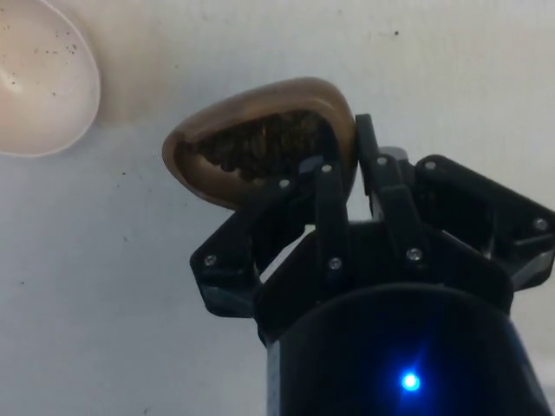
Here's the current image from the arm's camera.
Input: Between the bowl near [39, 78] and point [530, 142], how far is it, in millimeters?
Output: 403 mm
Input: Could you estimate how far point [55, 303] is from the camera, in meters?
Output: 0.528 m
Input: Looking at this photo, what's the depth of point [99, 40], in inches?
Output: 15.4 in
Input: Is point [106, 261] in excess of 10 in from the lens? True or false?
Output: true
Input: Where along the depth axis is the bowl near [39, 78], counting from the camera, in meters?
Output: 0.399 m
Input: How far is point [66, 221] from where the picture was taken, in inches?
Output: 18.8 in
